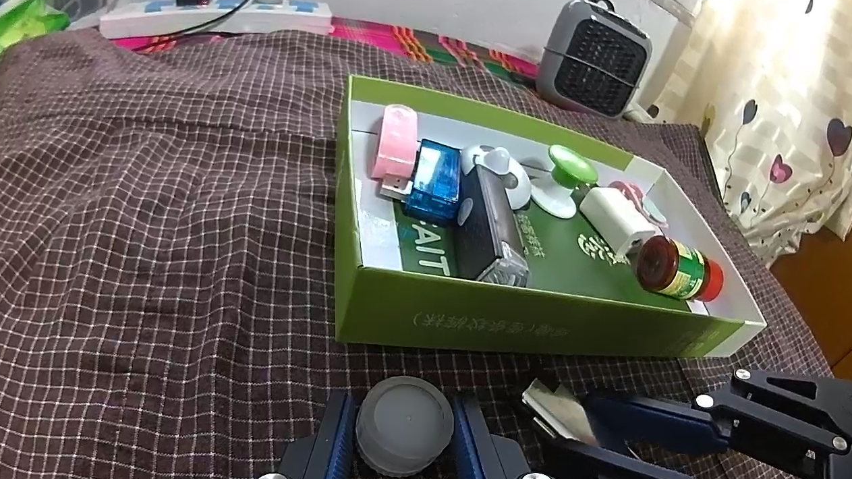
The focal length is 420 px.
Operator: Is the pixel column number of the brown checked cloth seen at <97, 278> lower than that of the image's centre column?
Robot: Yes
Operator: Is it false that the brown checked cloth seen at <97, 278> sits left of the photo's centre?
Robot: No
